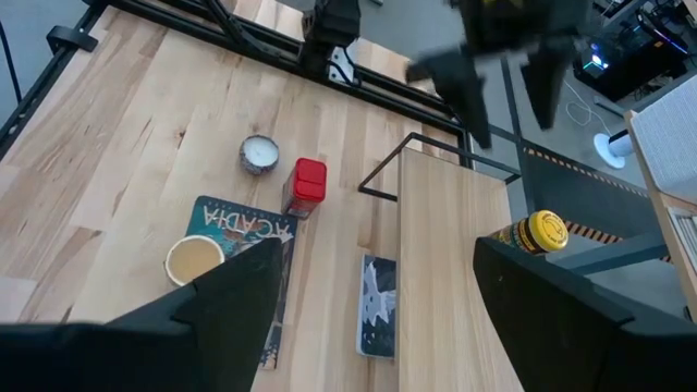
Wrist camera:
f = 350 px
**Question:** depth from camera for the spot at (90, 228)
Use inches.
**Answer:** Approximately 18 in.

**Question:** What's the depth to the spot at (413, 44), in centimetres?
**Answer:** Looks like 215 cm.

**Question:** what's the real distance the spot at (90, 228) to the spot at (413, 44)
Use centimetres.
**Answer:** About 208 cm.

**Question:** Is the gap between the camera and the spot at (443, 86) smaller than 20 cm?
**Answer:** no

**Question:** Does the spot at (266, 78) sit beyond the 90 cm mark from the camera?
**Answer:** no

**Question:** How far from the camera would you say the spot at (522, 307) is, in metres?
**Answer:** Around 0.08 m.

